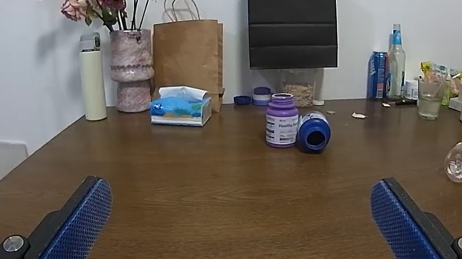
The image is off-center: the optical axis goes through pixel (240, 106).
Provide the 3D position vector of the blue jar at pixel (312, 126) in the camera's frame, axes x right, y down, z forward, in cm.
[13.4, 6.7, 55.2]

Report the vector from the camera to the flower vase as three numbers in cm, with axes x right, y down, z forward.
[-30.2, -11.6, 80.5]

